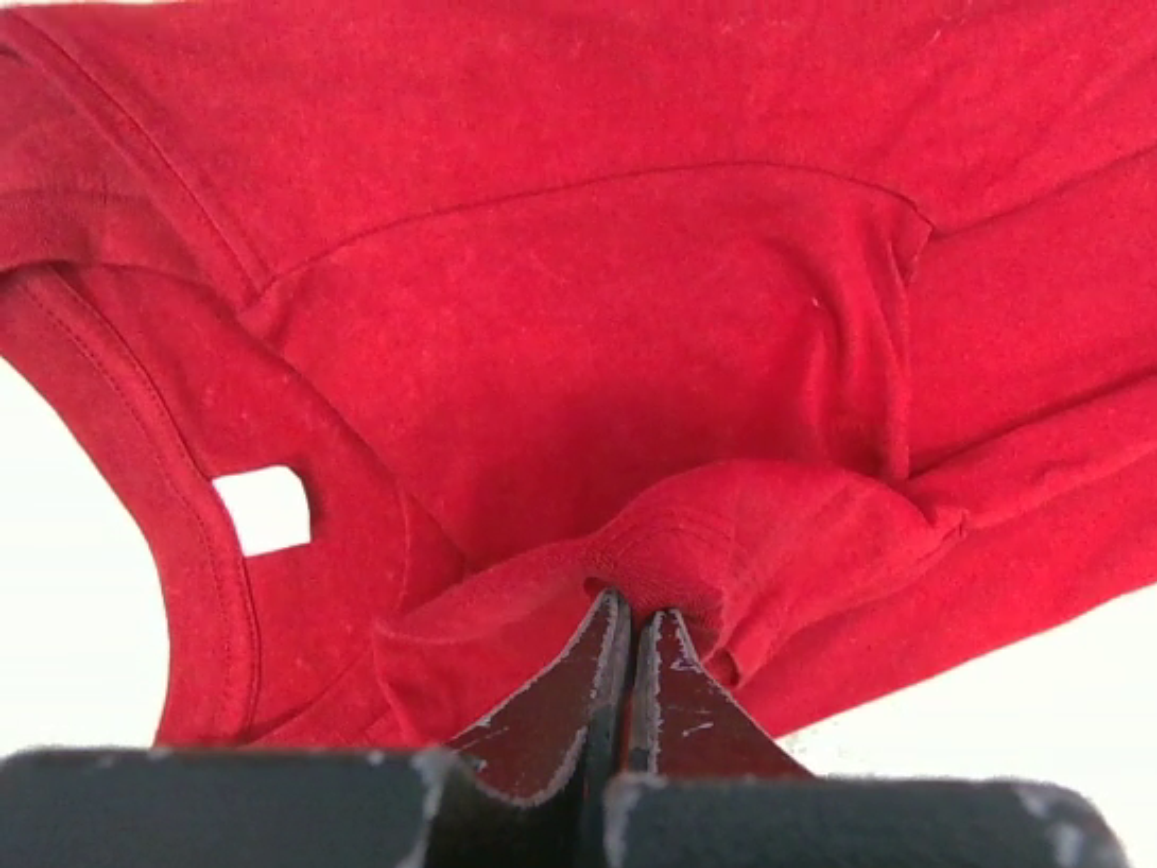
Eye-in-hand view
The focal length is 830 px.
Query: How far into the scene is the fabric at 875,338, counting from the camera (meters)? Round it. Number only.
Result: 0.29
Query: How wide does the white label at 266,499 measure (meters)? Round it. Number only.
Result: 0.02
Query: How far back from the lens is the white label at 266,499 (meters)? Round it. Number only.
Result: 0.25
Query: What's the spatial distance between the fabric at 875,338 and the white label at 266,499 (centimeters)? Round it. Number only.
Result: 21
